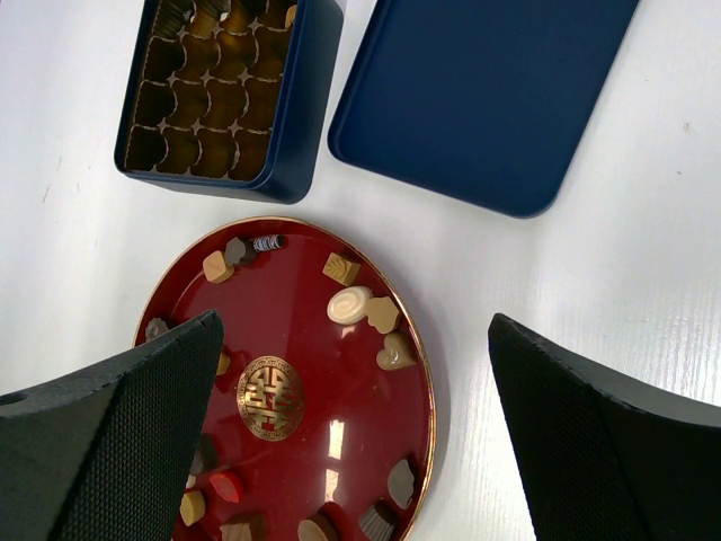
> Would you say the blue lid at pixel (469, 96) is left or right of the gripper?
right
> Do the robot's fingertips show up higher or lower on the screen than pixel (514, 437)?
higher
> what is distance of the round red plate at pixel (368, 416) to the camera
331 mm
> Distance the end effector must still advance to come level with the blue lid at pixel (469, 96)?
227 mm
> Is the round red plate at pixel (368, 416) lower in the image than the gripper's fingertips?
yes
